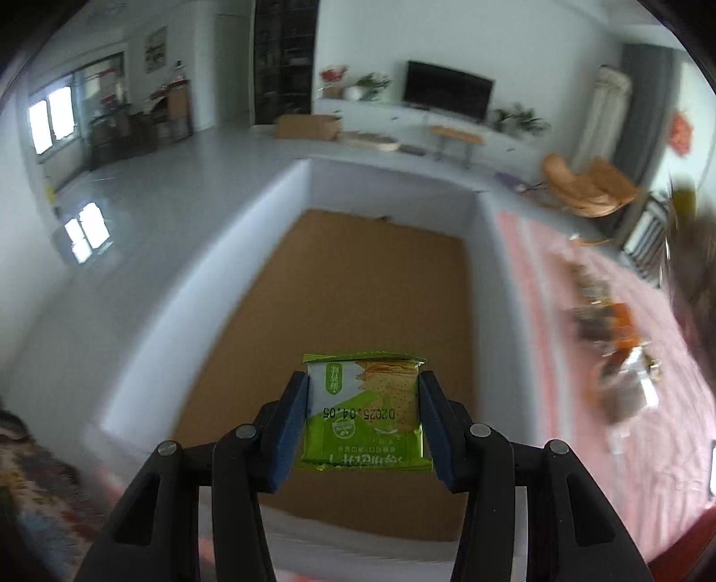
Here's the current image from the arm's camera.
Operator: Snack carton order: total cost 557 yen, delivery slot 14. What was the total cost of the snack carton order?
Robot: 557 yen
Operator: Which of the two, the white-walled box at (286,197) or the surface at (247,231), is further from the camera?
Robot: the white-walled box at (286,197)
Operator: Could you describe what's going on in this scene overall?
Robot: A gripper holds a small green snack packet over a large open box with white sides and a brown bottom. More packaged items lie on a pink striped cloth to the right. Behind them is a bright living room with a television, plants, a tan chair and a shiny pale floor.
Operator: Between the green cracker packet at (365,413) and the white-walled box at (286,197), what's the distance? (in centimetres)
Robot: approximately 36.4 centimeters
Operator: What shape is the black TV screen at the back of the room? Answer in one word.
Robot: Rectangular
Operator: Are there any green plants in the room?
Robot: Yes, there are leafy green plants near the television.
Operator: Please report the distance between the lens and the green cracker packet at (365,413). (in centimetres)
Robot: approximately 10.3 centimeters
